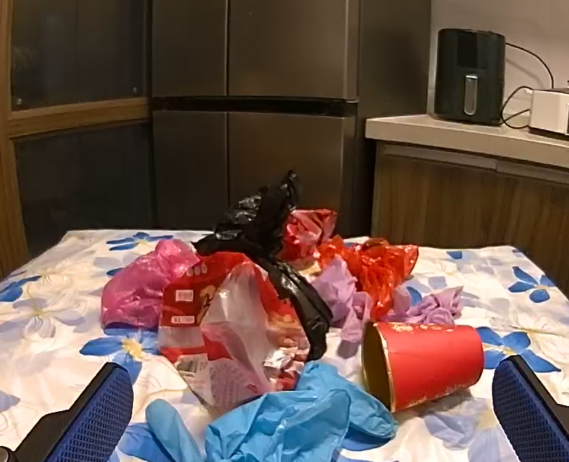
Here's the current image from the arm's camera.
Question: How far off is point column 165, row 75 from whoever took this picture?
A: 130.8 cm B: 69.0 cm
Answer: A

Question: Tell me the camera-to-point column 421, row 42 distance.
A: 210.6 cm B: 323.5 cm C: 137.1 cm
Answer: C

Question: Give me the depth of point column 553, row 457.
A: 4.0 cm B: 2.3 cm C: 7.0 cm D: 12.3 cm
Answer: C

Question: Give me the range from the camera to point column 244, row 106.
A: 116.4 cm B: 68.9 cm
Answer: A

